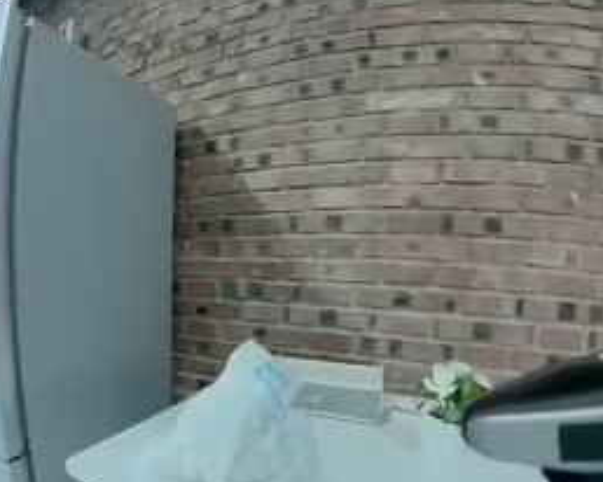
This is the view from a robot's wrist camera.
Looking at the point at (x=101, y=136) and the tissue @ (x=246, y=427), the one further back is the point at (x=101, y=136).
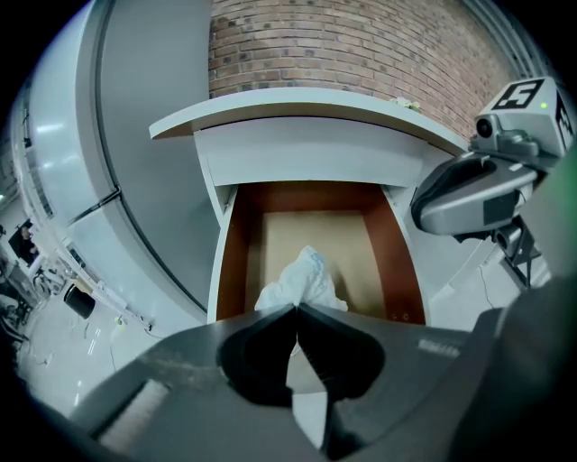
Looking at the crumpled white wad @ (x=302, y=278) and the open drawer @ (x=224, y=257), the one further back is the open drawer.
